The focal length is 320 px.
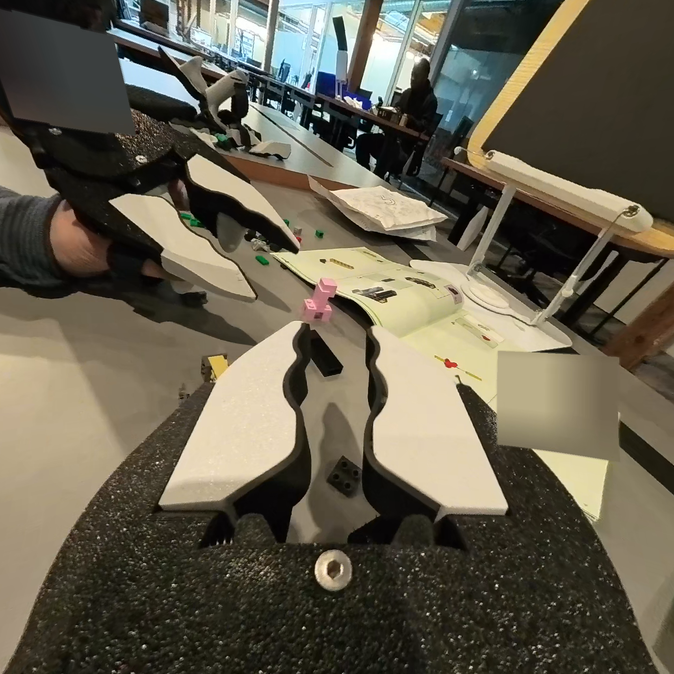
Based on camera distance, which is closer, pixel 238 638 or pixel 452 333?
pixel 238 638

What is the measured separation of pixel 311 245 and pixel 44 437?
366 millimetres

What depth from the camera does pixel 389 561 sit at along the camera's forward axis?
0.160ft

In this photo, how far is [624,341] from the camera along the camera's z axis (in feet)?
6.466

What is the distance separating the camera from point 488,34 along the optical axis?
4.267 m

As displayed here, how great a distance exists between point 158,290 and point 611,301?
13.147 ft

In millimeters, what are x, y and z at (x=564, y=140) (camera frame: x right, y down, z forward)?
(267, -230, 385)

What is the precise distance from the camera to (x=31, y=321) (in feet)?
0.679

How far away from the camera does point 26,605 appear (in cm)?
10.8

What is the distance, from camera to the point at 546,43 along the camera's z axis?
42.4 centimetres

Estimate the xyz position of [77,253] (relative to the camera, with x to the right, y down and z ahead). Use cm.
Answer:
(-17.7, -5.6, 21.9)

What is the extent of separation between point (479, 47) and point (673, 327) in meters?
4.555

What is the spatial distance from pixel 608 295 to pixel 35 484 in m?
4.113

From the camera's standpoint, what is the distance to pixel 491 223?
1.595 feet

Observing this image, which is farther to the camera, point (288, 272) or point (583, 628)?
point (288, 272)

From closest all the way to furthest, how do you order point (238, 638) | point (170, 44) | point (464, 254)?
point (238, 638) < point (464, 254) < point (170, 44)

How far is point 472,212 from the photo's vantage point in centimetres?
240.4

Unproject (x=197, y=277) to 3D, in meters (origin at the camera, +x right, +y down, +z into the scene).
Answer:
(-0.083, -0.034, 0.190)

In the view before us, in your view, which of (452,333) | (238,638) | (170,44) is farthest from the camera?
(170,44)

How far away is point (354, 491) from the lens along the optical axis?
17.9cm

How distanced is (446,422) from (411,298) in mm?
285

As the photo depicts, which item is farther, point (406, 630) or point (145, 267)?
point (145, 267)

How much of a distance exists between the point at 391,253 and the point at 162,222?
0.397 m
